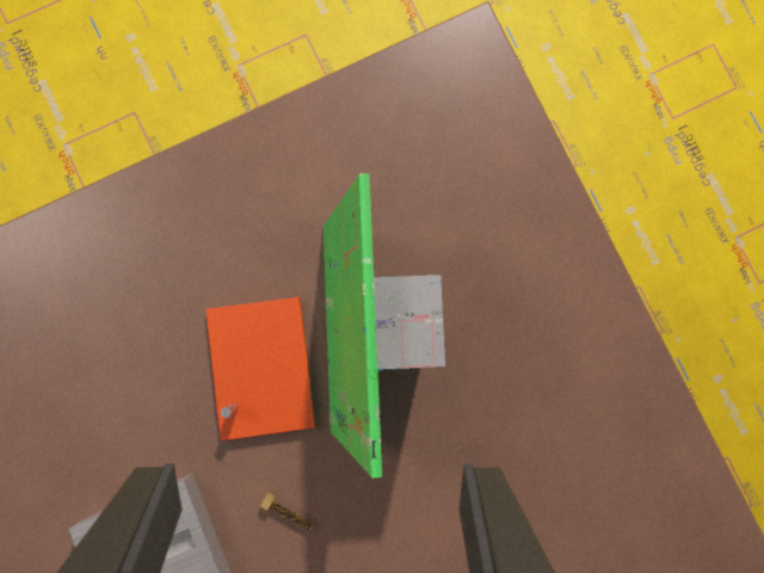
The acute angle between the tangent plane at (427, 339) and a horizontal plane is 0°.
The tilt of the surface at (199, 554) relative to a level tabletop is 1°.
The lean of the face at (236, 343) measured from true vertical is 90°.
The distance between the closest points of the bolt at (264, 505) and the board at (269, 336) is 36 mm.
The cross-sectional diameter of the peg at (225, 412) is 6 mm.
